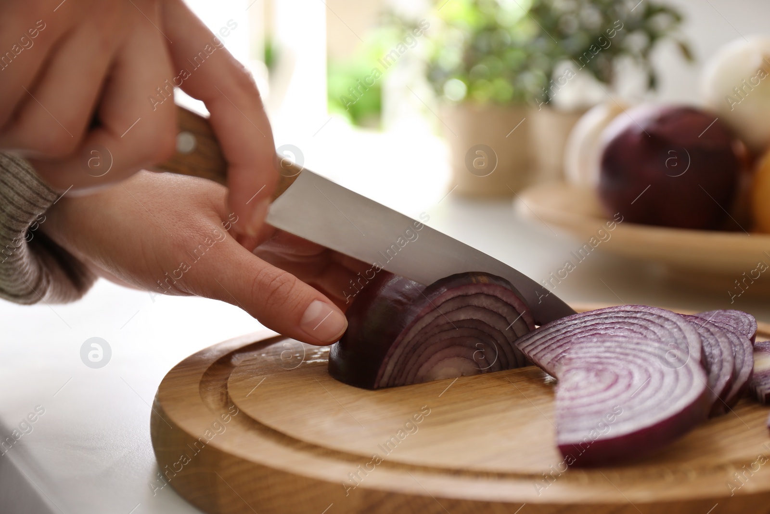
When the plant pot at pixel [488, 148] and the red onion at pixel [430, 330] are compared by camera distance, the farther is the plant pot.
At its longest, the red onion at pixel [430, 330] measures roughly 0.097 m.
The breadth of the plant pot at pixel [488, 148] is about 0.105 m.
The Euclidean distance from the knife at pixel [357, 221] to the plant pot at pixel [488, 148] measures 0.592 m.
